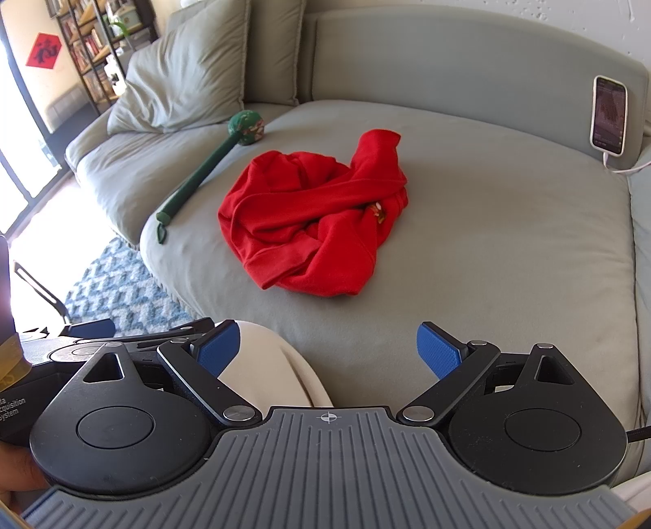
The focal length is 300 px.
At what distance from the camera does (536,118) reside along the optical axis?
0.486m

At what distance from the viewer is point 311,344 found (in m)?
0.284

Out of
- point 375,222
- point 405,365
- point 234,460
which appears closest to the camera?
point 234,460

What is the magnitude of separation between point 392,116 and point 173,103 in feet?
2.302

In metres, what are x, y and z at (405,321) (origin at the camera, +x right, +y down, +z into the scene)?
(0.069, 0.062, 0.279)

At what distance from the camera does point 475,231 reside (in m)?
0.353

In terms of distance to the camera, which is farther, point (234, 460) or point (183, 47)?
point (183, 47)

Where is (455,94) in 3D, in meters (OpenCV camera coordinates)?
(0.278, -0.368, 0.577)

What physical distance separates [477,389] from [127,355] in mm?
101

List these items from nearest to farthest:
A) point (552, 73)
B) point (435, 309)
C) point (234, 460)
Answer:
point (234, 460) < point (435, 309) < point (552, 73)

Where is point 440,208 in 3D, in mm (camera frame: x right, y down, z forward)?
(147, -66, 391)

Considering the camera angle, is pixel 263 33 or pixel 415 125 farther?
pixel 263 33

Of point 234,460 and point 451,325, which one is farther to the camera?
point 451,325

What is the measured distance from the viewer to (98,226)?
1252 mm

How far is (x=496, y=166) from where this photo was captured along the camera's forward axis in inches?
17.30

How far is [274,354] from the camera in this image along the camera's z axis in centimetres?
22.5

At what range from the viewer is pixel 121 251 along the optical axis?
1.056m

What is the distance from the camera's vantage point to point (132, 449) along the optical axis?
0.040m

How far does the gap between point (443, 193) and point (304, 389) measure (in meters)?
0.333

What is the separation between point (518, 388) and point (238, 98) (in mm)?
879

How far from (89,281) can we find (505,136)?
150.7 cm

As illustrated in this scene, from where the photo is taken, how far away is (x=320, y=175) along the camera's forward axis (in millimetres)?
393

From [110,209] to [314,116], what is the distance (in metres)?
0.566
